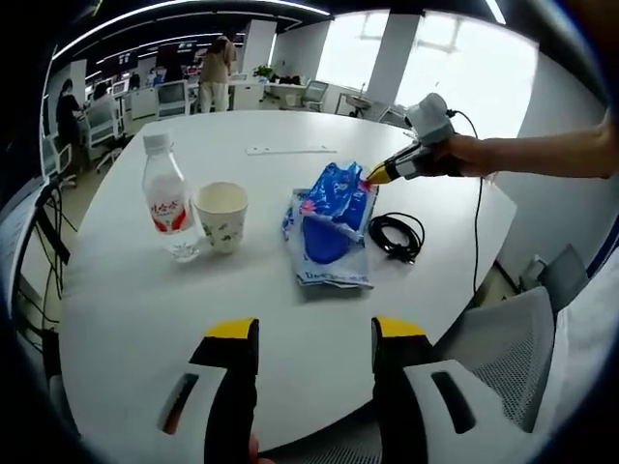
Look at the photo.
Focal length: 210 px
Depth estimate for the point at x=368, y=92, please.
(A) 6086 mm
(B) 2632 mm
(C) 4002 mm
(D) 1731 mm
B
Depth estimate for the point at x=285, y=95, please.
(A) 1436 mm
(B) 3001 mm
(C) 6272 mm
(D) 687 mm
B
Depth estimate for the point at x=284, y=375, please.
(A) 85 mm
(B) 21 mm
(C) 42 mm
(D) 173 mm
D
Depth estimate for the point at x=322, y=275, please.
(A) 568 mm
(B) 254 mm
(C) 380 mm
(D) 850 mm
B
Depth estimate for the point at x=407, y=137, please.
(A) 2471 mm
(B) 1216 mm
B
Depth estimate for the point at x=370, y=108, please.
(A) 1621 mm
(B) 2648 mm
A
